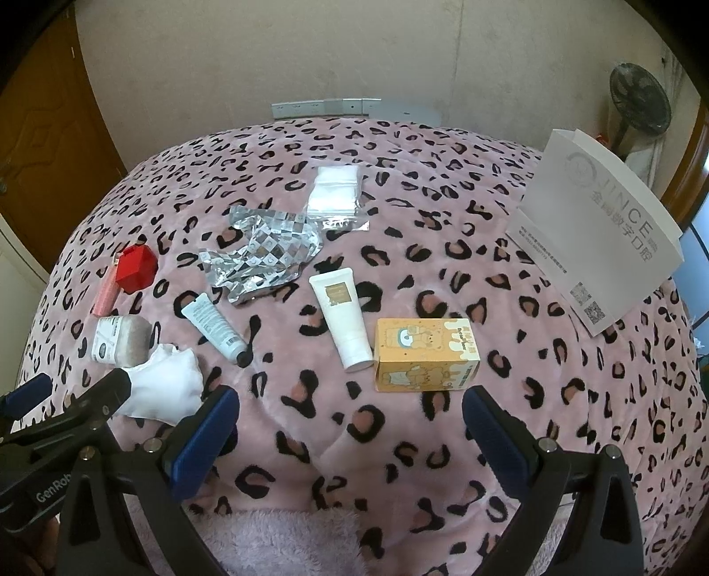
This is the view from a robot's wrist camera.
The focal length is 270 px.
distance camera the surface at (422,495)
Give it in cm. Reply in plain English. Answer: From the lens, the surface at (422,495) is about 17.8 centimetres away.
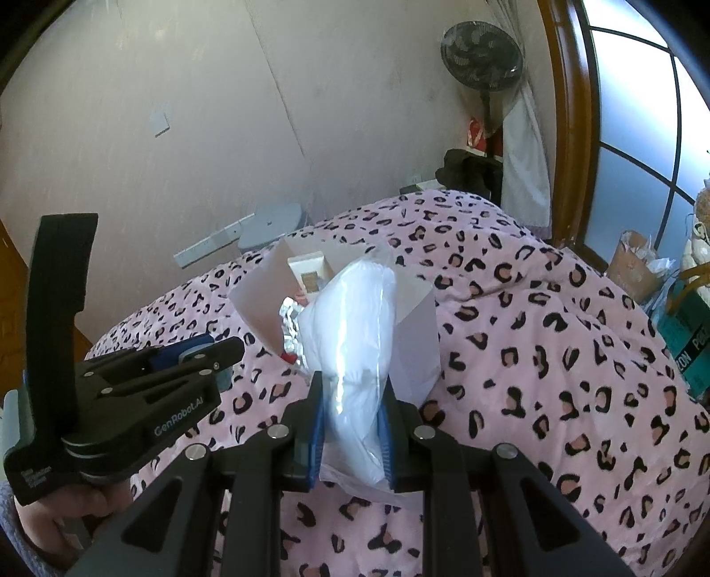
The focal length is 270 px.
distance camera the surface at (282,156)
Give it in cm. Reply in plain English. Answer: From the lens, the surface at (282,156) is about 106.3 centimetres away.
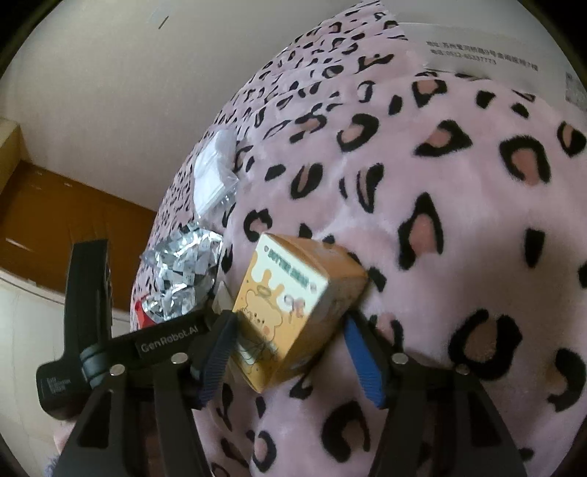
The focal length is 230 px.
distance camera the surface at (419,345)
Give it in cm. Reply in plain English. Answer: From the lens, the surface at (419,345) is about 7.7 centimetres away.
